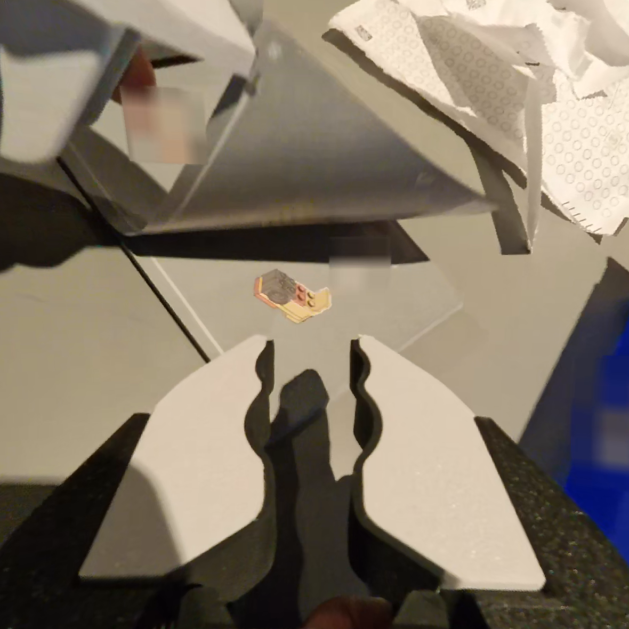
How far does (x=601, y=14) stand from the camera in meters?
0.28

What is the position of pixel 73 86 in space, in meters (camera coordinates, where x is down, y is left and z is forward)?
(-0.051, 0.056, 0.109)

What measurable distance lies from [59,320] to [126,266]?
33 mm

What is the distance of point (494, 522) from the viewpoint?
67 mm

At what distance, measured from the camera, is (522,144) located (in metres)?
0.28

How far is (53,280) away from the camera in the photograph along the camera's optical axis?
0.16 meters

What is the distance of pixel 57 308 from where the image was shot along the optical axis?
0.16 metres

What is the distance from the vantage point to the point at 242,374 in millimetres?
105

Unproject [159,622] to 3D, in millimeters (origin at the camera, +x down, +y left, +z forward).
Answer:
(46, 23, 57)

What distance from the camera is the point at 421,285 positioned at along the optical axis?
219mm

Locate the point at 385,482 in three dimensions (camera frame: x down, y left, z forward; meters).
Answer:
(0.032, -0.013, 0.075)

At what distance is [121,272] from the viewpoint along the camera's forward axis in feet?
0.57

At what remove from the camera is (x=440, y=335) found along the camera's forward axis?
0.21 metres
